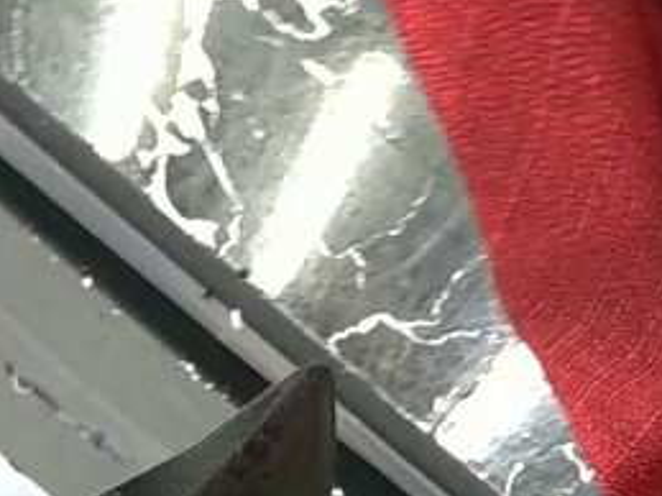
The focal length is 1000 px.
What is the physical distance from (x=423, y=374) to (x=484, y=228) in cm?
6.9

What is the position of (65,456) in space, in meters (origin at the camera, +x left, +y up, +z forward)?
(0.081, -0.065, 0.332)

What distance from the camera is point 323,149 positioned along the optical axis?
0.196 m

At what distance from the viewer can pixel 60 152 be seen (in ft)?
0.831

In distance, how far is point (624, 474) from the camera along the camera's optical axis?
0.499ft

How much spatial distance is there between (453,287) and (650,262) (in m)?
0.065

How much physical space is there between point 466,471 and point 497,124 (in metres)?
0.109

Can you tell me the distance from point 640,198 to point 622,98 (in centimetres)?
1.4

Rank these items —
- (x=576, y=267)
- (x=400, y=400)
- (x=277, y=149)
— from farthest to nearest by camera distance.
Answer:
1. (x=400, y=400)
2. (x=277, y=149)
3. (x=576, y=267)

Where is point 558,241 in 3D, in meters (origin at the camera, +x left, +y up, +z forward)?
(-0.033, 0.001, 0.143)

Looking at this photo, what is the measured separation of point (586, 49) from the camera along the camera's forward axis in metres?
0.129

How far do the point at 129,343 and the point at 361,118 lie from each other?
11.9 centimetres

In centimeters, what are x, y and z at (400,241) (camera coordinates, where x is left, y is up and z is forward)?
(-1.4, 0.1, 19.7)

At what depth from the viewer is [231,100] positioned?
205 millimetres

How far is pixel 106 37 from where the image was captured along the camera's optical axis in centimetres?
21.7

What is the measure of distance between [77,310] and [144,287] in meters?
0.025

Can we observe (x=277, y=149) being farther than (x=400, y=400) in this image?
No

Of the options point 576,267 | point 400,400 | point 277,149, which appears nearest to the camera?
point 576,267

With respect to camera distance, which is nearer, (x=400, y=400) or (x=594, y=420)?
(x=594, y=420)

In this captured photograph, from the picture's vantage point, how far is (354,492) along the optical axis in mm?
258

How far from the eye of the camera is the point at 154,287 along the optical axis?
0.267m

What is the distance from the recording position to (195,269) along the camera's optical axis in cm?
24.8

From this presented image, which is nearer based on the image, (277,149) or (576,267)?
(576,267)
